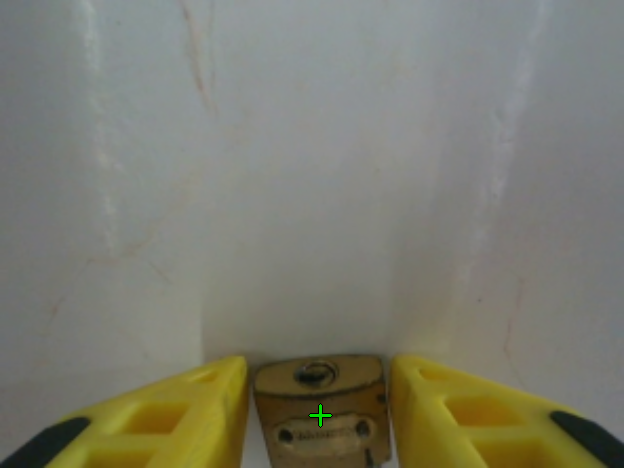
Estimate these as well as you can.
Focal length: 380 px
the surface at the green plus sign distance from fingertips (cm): 1.2
